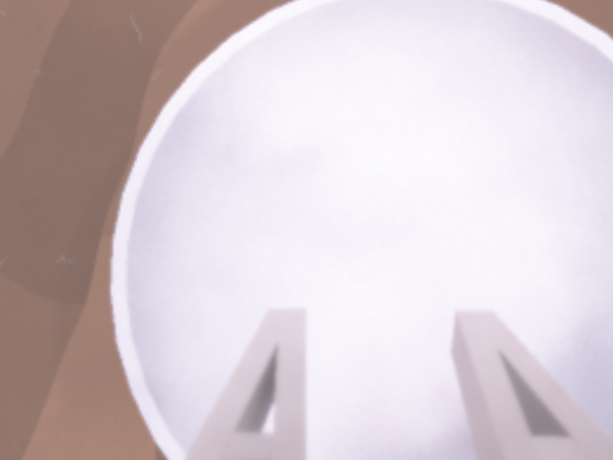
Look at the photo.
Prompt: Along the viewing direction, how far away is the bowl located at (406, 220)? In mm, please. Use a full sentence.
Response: In this image, the depth of the bowl located at (406, 220) is roughly 161 mm.

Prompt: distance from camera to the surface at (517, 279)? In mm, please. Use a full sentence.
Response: Relative to the camera, the surface at (517, 279) sits at a depth of 156 mm.

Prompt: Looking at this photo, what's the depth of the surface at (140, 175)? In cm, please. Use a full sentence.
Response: The z-distance from the camera to the surface at (140, 175) is 14.4 cm.

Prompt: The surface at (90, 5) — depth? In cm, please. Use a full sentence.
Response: Along the camera's viewing axis, the surface at (90, 5) is 18.8 cm out.

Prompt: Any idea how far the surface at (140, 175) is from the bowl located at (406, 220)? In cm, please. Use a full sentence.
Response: Taking depth into account, the surface at (140, 175) and the bowl located at (406, 220) are 5.9 cm apart.

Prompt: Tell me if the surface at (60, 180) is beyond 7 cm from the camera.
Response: yes

